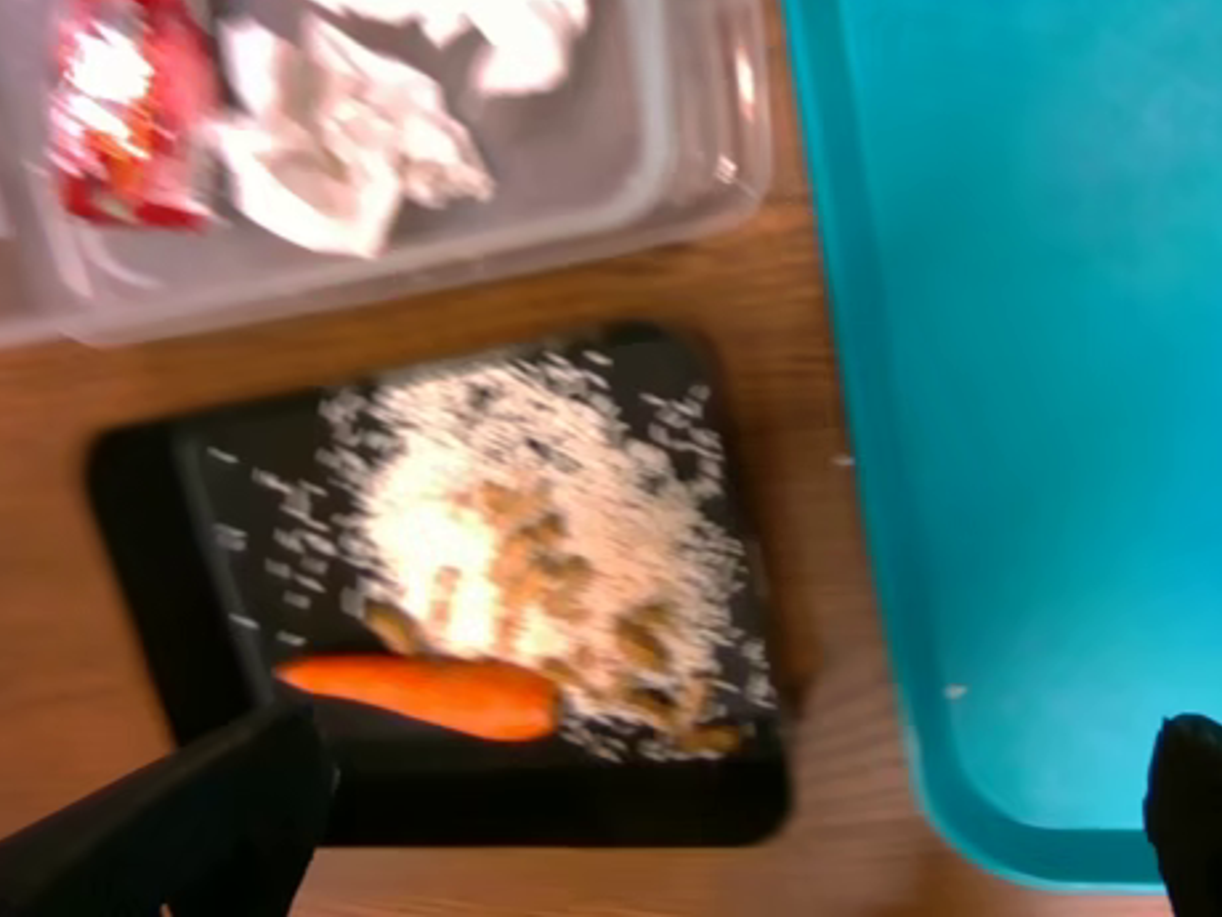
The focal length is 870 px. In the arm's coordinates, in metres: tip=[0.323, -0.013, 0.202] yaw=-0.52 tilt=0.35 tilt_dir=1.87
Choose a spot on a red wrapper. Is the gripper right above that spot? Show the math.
Red wrapper: pixel (134, 107)
Where the gripper would land: (898, 416)
Offset right in the image ~ -0.276 m
Offset up in the image ~ 0.104 m
Image right, in the arm's axes = (cos(yaw), sin(yaw)) = (cos(-0.52), sin(-0.52)) = (0.868, -0.497)
Image up, in the arm's axes = (-sin(yaw), cos(yaw)) = (0.497, 0.868)
Move = offset right * image right + offset up * image up = -0.276 * (0.868, -0.497) + 0.104 * (0.497, 0.868) = (-0.188, 0.227) m
Target = tip + move = (0.323, -0.013) + (-0.188, 0.227) = (0.135, 0.214) m
Distance to move = sqrt((-0.188)**2 + 0.227**2) = 0.295 m
Lined up (within 0.02 m)? 0.295 >= 0.02, so no
